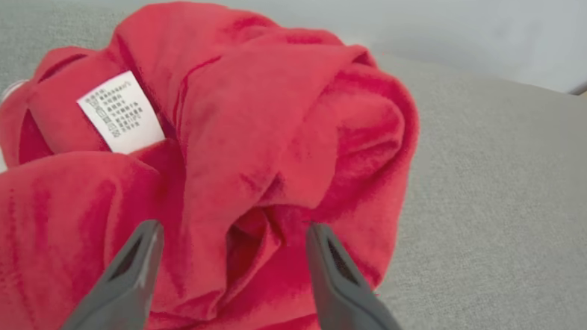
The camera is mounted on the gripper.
Seen from the camera, the surface at (x=443, y=33) lies further off than the surface at (x=441, y=219) by about 0.34 meters.
The distance separating the surface at (x=443, y=180) and the surface at (x=441, y=219) is roughly 0.03 meters.
From the viewpoint of this photo, the surface at (x=443, y=180) is 0.28 meters away.
In terms of distance to the camera, between the surface at (x=526, y=13) and the surface at (x=455, y=197) the larger belongs to the surface at (x=526, y=13).
Between the surface at (x=585, y=287) and the surface at (x=443, y=33), the distance is 0.42 meters.
The surface at (x=455, y=197) and the surface at (x=526, y=13) sit about 0.46 meters from each other.
The surface at (x=570, y=10) lies at roughly 0.61 meters from the camera.
